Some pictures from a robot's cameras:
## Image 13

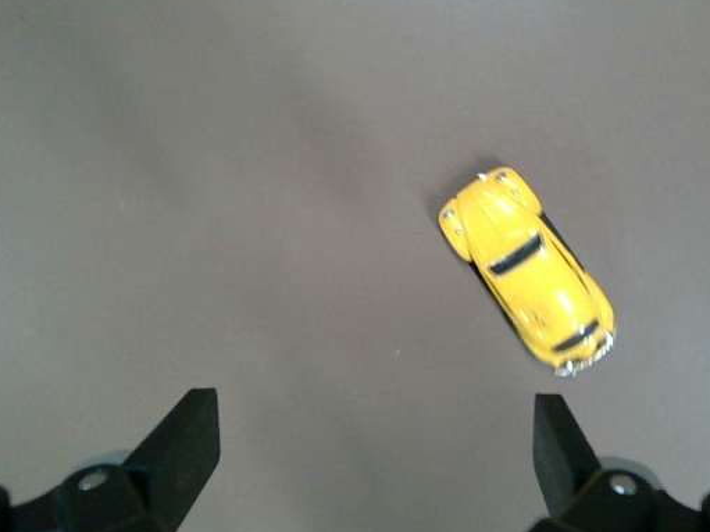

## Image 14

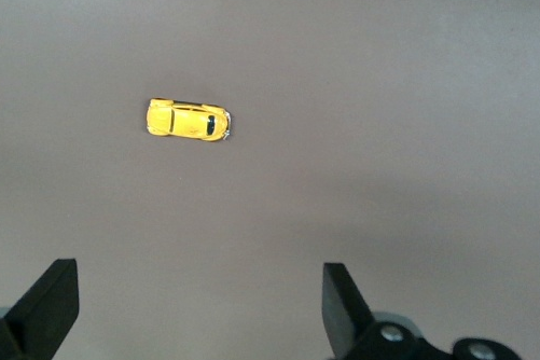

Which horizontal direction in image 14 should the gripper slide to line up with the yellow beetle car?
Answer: Left.
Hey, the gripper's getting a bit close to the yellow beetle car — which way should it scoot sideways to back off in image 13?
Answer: Left.
